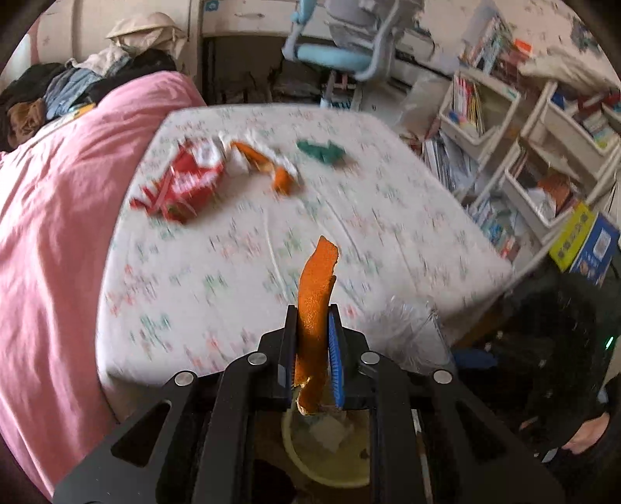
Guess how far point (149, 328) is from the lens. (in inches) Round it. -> Around 6 in.
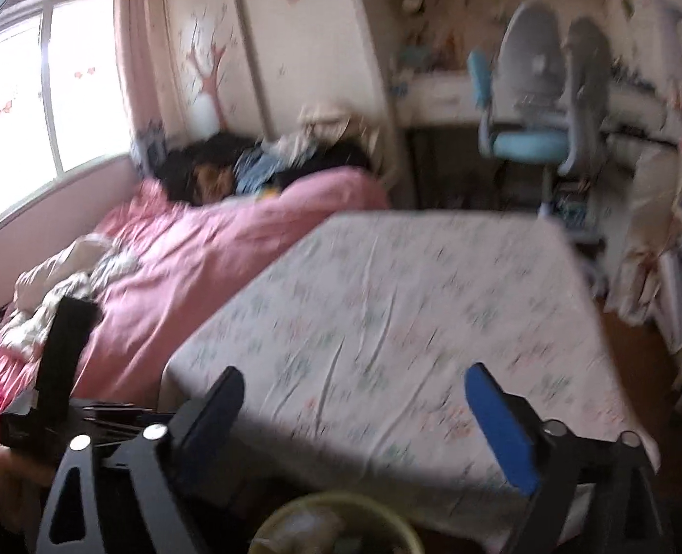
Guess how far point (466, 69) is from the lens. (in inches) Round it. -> Around 48 in.
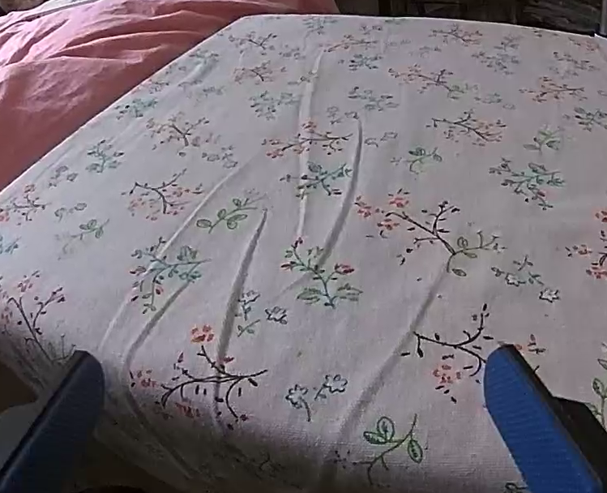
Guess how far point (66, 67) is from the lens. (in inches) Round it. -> Around 18 in.
